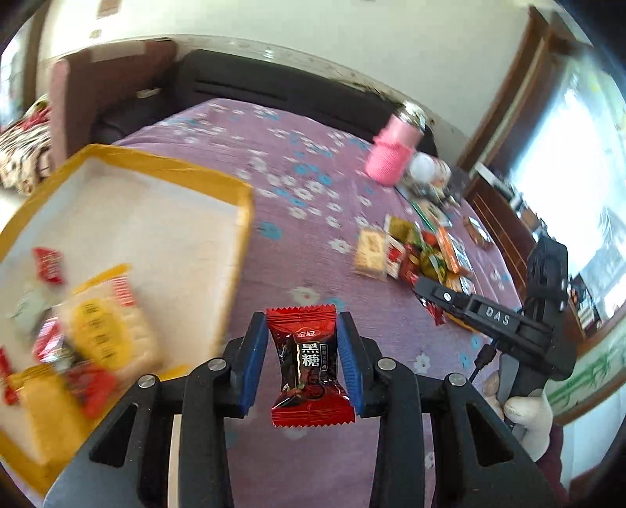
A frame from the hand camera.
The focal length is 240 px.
Q1. Say the depth of the spot at (152, 312). (in millimeters)
A1. 156

Q2. Which is farther from the spot the photo was taken from, the spot at (184, 371) or the spot at (433, 183)?
A2. spot at (433, 183)

Q3. is the camera less than 400 millimetres away from the spot at (307, 194)
Write 1 for yes and 0 for no.
A3. 1

